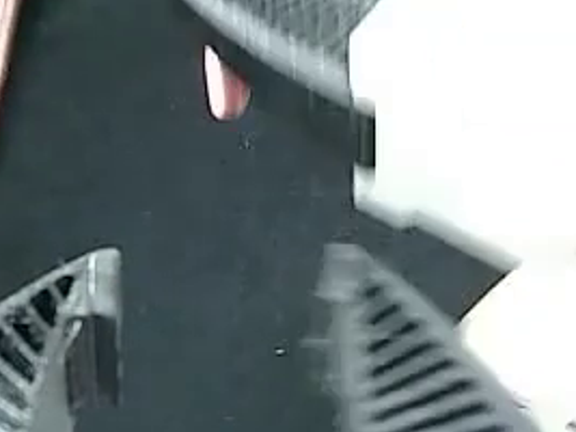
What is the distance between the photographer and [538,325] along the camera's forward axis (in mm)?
359

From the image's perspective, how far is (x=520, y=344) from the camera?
0.35 m

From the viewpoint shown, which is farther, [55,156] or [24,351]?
[55,156]

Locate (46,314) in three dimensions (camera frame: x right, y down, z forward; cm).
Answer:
(-3.0, 1.2, 12.1)

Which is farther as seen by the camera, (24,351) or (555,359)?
(555,359)

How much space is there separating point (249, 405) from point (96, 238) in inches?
3.00

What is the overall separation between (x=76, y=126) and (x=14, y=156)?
25 mm

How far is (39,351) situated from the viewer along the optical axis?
0.11 meters

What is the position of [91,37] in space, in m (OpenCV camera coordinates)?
(-0.072, -0.066, 0.354)

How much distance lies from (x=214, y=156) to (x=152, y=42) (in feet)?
0.16

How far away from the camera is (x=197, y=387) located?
0.33 metres

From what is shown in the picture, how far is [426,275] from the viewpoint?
0.36 metres

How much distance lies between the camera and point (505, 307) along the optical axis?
0.36 metres

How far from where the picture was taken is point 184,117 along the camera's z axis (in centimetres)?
35.4

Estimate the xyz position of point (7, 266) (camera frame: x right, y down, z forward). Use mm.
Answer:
(-95, 17, 326)

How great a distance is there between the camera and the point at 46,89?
345 millimetres

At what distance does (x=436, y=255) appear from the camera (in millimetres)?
362

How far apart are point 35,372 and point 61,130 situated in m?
0.24

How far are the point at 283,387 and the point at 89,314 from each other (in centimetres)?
22.0

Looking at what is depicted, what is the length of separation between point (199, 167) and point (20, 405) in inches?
9.82
